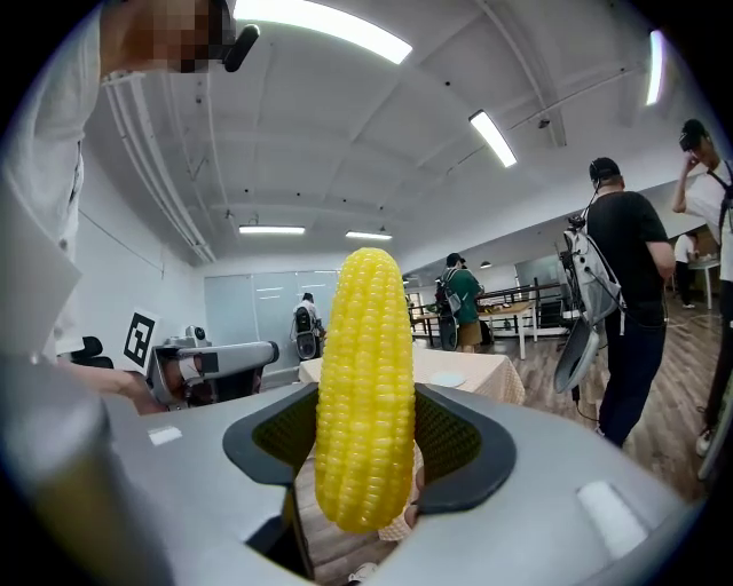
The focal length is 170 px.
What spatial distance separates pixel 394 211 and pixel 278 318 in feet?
13.360

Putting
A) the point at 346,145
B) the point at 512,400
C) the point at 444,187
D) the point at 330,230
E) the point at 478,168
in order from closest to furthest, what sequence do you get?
1. the point at 512,400
2. the point at 346,145
3. the point at 478,168
4. the point at 444,187
5. the point at 330,230

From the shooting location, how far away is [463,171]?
2911 millimetres

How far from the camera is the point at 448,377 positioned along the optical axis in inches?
26.80

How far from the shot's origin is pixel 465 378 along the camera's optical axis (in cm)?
63.2

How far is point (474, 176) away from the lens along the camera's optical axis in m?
3.073

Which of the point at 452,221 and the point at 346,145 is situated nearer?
the point at 346,145

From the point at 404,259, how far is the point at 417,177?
2558 millimetres

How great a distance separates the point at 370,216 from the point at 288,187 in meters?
2.083

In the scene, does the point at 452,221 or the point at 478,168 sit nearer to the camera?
the point at 478,168

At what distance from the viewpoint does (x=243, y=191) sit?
8.605 ft

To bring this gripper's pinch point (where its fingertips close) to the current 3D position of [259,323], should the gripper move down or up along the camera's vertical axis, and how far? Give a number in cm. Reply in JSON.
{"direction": "down", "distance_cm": 53.9}

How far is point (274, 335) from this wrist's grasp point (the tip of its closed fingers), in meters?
4.148

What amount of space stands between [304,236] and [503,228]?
15.289 feet

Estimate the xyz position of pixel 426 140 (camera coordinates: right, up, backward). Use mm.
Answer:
(1030, 2668, -2263)

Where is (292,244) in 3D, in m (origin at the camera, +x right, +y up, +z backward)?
(-1.871, 1.336, -4.119)

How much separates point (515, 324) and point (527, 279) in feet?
17.122

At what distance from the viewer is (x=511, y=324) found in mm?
3503

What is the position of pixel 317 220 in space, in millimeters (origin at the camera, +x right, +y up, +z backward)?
(-1226, 1944, -4105)

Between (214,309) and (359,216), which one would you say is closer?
(214,309)

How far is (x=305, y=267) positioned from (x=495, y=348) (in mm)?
4530

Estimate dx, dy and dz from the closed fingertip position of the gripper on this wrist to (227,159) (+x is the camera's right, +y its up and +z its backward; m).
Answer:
(-2.170, 2.208, -1.738)

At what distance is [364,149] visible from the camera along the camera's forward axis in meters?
2.422

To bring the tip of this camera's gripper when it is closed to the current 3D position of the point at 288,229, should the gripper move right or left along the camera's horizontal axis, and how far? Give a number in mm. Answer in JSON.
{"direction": "left", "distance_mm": 1447}

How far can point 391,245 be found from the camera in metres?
5.766

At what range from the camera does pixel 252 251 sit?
3.592m

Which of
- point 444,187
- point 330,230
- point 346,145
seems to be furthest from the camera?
point 330,230
